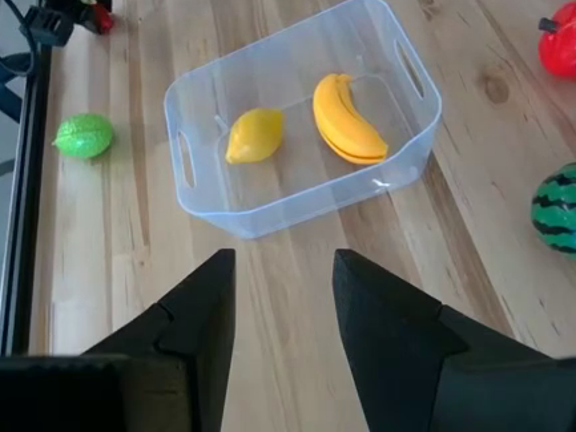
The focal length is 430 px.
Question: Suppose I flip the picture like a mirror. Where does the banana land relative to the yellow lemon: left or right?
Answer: left

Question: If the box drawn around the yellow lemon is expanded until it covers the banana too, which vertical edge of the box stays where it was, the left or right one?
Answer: left

